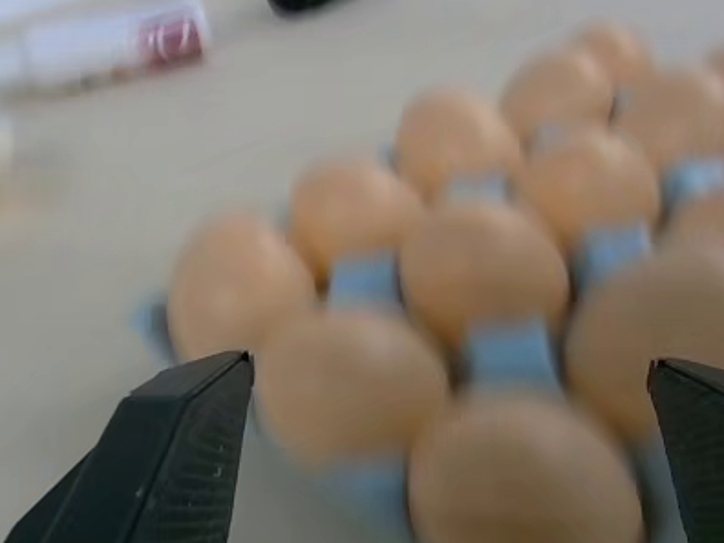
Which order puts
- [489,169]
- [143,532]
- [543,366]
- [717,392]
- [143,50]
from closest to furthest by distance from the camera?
[143,532] → [717,392] → [543,366] → [489,169] → [143,50]

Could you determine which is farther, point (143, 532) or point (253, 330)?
point (253, 330)

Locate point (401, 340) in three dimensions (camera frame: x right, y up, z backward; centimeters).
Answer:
(0.8, -1.5, -15.3)

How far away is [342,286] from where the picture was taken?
18.4 centimetres

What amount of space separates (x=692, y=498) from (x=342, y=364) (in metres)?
0.076

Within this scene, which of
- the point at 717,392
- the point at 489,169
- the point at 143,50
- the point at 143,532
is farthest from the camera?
the point at 143,50

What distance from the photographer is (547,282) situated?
0.554ft

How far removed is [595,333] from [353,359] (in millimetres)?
54

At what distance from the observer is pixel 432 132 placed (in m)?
0.221

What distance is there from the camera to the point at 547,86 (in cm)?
24.3

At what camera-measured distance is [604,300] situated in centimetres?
16.0

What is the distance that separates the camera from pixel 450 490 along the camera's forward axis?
0.124 metres

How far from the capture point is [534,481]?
118mm

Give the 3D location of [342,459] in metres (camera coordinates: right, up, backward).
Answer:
(-0.004, -0.038, -0.142)

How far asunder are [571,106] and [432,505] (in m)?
0.159

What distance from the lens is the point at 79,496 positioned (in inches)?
2.53

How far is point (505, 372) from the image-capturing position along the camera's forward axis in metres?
0.152

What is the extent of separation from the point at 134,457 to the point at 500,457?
72 millimetres

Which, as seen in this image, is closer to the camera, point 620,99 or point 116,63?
point 620,99

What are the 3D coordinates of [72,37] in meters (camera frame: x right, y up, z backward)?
(-0.180, 0.145, -0.470)

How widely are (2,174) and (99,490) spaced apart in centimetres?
29.8
